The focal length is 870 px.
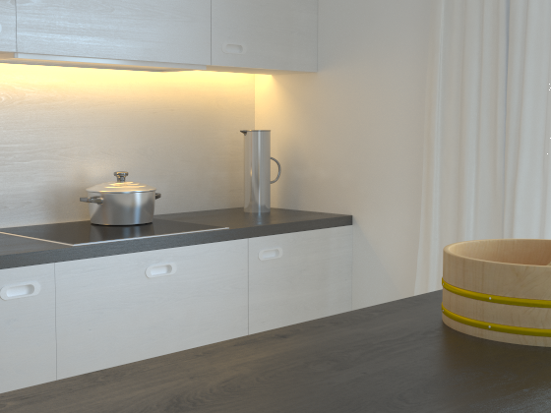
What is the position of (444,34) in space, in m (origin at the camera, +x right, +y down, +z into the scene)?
(0.62, -0.63, 3.19)

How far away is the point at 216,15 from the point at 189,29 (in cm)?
15

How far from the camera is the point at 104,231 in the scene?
304 cm

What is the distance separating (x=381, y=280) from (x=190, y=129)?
1.04m

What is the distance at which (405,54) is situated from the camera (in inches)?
133

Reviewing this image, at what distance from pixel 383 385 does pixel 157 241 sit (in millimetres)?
1750

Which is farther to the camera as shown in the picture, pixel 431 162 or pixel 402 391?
pixel 431 162

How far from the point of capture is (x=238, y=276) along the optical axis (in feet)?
10.5

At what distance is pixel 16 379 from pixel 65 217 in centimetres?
89

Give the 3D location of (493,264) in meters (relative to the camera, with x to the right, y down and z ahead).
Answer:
(0.38, 0.10, 1.51)

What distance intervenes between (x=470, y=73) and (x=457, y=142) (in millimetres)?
256

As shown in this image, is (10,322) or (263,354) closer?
(263,354)

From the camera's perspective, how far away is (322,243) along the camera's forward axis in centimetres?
350

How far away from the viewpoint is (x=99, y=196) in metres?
3.20

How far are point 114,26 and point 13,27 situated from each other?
38 centimetres

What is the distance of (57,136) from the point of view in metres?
3.28

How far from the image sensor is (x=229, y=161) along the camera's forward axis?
3.91m

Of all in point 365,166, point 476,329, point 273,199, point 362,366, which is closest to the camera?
point 362,366

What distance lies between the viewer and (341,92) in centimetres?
362

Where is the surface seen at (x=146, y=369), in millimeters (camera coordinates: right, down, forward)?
(-198, 250, 1345)

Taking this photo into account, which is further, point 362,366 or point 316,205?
point 316,205

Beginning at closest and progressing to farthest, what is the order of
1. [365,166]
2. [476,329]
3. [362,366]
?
[362,366]
[476,329]
[365,166]

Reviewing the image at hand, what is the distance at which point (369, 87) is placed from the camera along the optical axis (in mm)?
3518
